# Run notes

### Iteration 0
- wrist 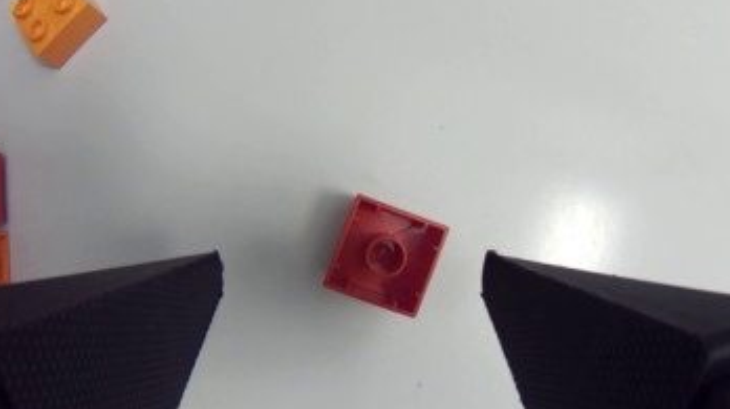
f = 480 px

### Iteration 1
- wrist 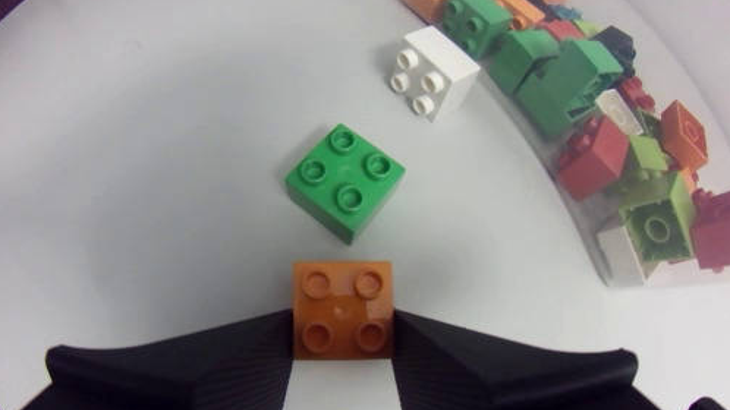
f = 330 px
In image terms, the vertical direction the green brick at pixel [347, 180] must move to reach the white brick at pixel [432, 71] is up.
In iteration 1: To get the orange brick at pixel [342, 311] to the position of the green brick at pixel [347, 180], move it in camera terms 0.1 inches right, 1.6 inches up and 0.9 inches forward.
